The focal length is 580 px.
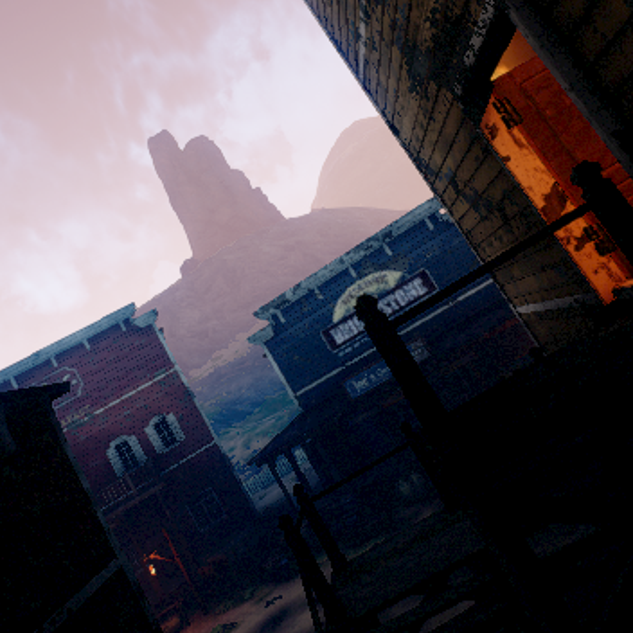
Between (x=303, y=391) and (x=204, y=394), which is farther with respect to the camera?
(x=204, y=394)

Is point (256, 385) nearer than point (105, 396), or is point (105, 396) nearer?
point (105, 396)

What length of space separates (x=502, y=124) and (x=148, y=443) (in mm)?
25229

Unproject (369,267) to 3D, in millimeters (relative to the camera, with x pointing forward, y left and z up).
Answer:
(23775, -2097, 2058)

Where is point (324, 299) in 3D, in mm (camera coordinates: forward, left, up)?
(24268, -263, 746)

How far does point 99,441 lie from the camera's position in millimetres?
26741

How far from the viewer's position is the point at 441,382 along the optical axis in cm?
2362

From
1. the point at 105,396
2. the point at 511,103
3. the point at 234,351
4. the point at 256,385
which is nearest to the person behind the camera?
the point at 511,103

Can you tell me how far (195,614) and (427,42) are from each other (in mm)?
22796

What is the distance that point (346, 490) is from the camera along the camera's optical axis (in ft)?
74.4

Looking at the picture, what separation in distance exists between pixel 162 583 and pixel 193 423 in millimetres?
6908

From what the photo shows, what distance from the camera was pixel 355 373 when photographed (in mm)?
22148

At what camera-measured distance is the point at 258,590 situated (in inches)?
817

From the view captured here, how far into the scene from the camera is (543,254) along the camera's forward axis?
6.09 meters

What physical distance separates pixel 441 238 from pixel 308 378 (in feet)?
26.0

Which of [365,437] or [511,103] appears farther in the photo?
[365,437]

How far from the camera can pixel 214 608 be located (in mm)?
21560

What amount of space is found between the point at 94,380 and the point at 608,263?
1023 inches

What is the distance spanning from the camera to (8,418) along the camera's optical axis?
594 cm

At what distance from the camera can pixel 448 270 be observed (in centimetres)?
2312

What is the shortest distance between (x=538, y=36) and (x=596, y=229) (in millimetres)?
2079

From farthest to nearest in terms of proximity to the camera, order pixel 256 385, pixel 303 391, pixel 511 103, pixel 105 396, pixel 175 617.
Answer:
pixel 256 385 > pixel 105 396 > pixel 303 391 > pixel 175 617 > pixel 511 103

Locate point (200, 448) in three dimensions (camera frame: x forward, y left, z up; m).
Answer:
(27.73, 5.64, -6.28)
